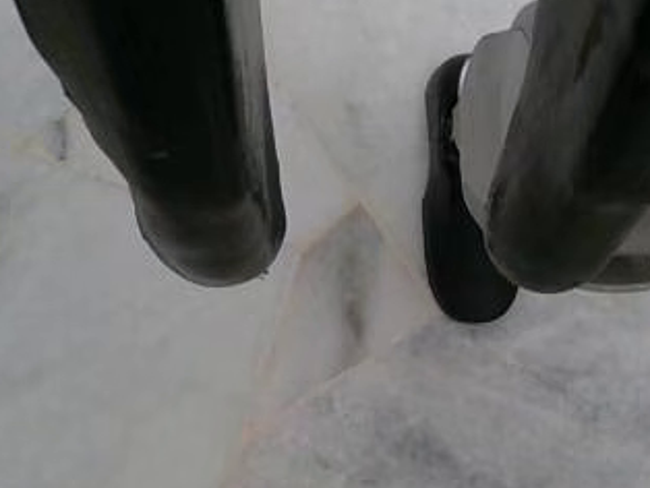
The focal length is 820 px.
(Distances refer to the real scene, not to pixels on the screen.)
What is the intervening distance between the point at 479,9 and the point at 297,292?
0.249 meters

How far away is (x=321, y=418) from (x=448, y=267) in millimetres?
145

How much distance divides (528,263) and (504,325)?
51.6 centimetres

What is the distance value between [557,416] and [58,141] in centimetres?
42.3

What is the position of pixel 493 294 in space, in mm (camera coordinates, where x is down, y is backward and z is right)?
(38, -586, 122)

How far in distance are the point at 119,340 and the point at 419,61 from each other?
0.304 metres

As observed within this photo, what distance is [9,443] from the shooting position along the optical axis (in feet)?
2.014

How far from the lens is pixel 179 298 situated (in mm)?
615

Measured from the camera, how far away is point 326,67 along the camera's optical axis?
617 mm

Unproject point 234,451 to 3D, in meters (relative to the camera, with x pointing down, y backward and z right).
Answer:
(0.155, -0.601, -0.066)

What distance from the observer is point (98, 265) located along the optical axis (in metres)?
0.621

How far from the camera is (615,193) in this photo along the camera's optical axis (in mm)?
75

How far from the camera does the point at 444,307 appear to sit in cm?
59.9

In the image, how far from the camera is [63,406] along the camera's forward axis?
61.4cm

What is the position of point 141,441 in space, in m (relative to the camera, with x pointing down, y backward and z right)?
(0.148, -0.607, -0.136)

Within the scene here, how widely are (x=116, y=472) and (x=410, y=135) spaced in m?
0.332

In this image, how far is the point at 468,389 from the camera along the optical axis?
1.952 ft

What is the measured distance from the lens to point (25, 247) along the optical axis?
0.625 m
